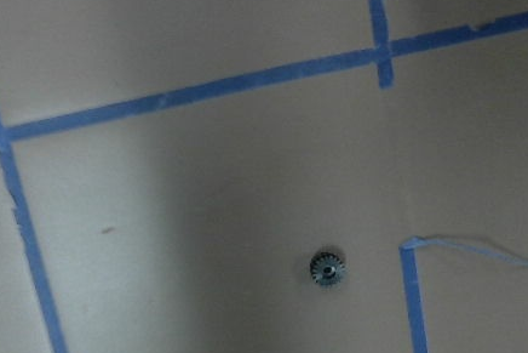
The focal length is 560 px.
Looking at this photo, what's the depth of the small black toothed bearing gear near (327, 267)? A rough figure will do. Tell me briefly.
Roughly 15 inches.

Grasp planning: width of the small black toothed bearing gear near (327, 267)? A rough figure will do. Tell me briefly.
Approximately 1 inch.

